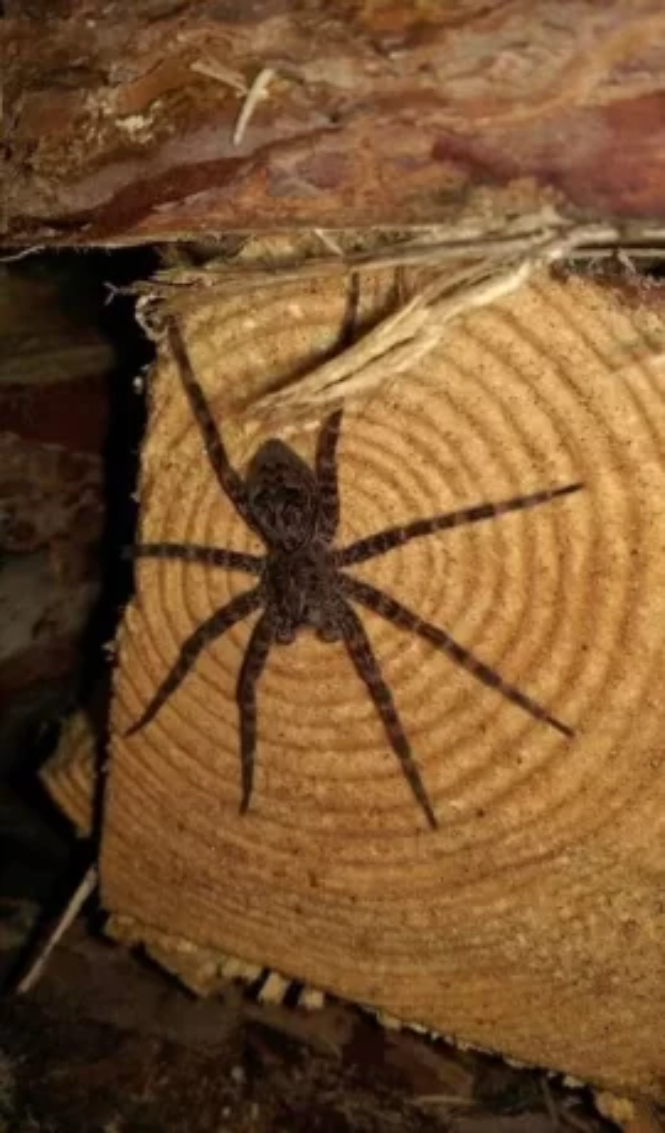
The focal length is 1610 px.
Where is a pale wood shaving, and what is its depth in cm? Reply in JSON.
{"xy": [400, 338], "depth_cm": 18.4}
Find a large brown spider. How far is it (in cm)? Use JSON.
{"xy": [311, 577], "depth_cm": 21.4}
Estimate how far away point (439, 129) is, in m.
0.166
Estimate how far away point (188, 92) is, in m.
0.177
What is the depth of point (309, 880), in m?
0.229
